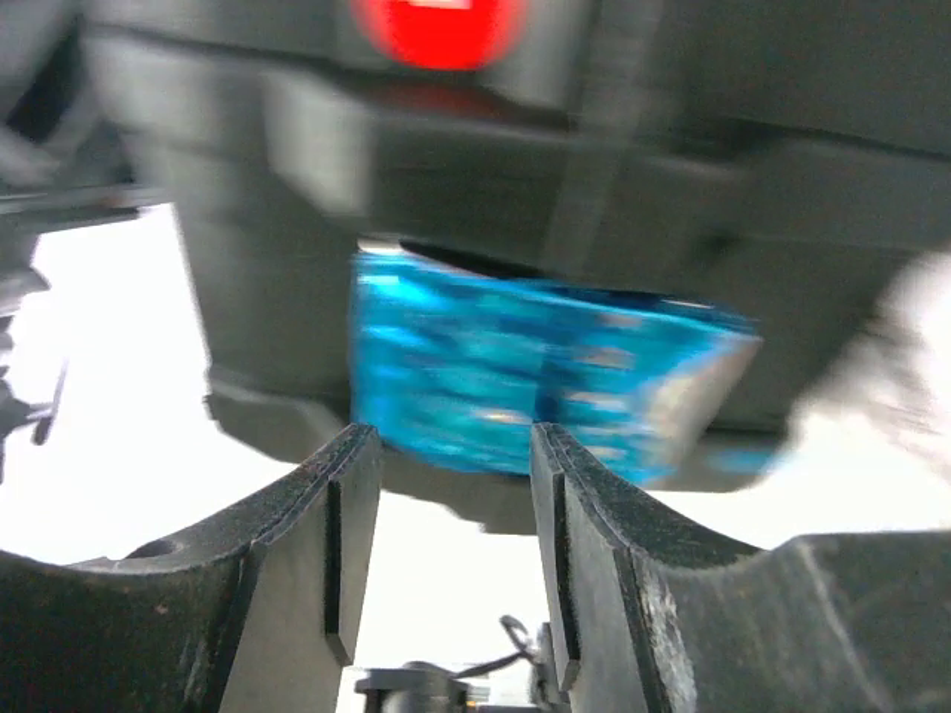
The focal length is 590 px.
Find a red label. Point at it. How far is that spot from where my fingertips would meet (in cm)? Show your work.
Where the fingertips would meet: at (455, 436), depth ≈ 14.9 cm
Red label: at (461, 36), depth ≈ 10.7 cm
Ahead = object depth − fingertip depth = 10.7 − 14.9 = -4.2 cm
Right of the fingertips ≈ 0.3 cm
Down from the fingertips ≈ -8.0 cm
Straight-line distance = √(ahead² + right² + down²) = √((-4.2)² + 0.3² + (-8.0)²) = 9.0 cm
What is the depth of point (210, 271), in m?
0.16
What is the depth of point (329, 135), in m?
0.11
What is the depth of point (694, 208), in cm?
12.0
